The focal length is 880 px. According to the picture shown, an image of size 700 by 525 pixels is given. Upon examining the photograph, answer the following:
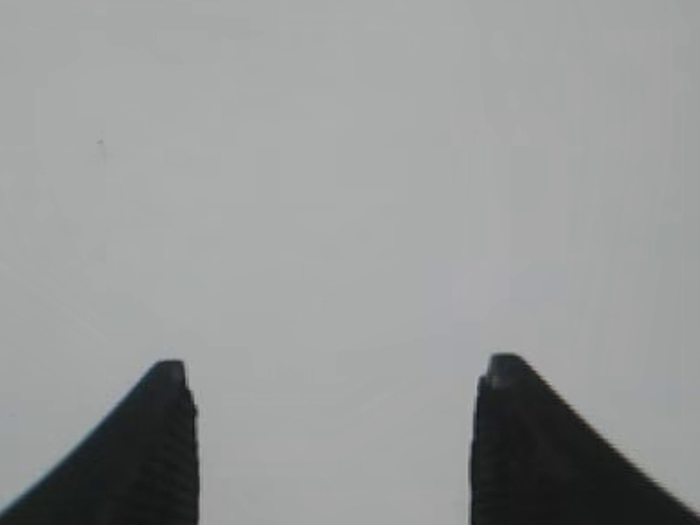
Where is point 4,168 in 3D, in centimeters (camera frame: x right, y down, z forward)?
(-16.5, -4.5, 42.0)

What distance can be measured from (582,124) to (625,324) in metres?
0.112

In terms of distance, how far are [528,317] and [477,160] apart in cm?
8.7

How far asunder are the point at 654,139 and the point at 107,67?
28.0cm

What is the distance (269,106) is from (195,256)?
95 mm

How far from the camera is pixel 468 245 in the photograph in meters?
0.398

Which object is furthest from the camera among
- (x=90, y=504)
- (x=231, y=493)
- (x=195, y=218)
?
(x=195, y=218)

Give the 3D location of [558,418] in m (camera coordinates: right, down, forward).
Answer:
(0.023, 0.017, 0.100)

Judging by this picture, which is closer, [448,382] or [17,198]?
[448,382]

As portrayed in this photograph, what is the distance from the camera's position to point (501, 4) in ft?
1.593

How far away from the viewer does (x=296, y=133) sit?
17.05 inches

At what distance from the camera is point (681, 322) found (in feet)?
1.238

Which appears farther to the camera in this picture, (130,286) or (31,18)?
(31,18)

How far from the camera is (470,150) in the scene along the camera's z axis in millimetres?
428

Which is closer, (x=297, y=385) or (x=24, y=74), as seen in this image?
(x=297, y=385)

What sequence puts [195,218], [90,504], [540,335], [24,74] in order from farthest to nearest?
[24,74]
[195,218]
[540,335]
[90,504]

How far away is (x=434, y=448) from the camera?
1.141 feet

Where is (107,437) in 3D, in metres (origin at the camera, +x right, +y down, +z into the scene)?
(-0.026, 0.019, 0.096)

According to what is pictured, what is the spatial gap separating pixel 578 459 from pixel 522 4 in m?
0.433

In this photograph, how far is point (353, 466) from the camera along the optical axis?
0.344 m

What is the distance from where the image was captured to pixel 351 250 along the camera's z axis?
1.299ft

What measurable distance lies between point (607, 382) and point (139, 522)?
30.1 cm

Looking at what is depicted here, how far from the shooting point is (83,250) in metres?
0.395
